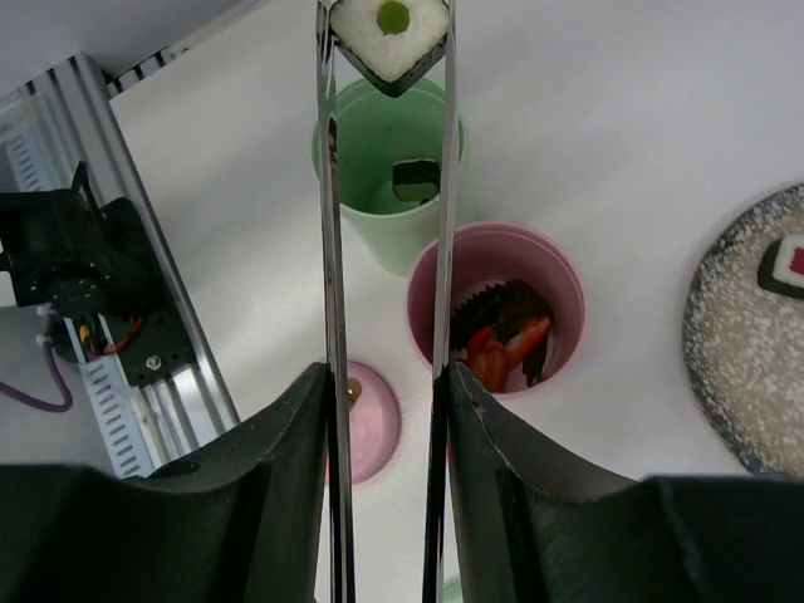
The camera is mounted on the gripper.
Across the image, toward the green cup at 383,131, which way does the speckled grey round plate at 744,329 need to go? Left or right? left
If the gripper moves 52 centimeters straight forward, do its fingertips undershoot the position level with the green cup at 383,131? No.
Vertical direction only, in the image: which way is the green cup at 383,131 from the speckled grey round plate at 744,329, up or down? up
Is 20 centimeters of forward travel enough to carry the fingertips beyond the point where they line up with the speckled grey round plate at 744,329? Yes.
